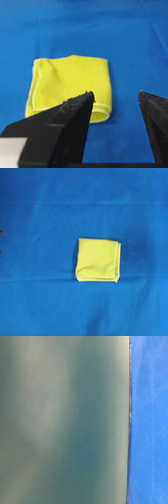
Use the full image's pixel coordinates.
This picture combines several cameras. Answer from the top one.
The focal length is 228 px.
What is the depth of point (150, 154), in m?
0.348
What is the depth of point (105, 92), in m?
0.406
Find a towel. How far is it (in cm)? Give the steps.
Position in the image: (69, 84)
Edge pixels: (30, 84), (111, 91)
Apparent span = √((111 − 30)² + (91 − 84)²) = 81 px
Actual span ≈ 14.5 cm
Depth = focal length × actual span / apparent span = 228 × 14.5 / 81 = 40.8 cm
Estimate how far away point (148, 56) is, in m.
0.494
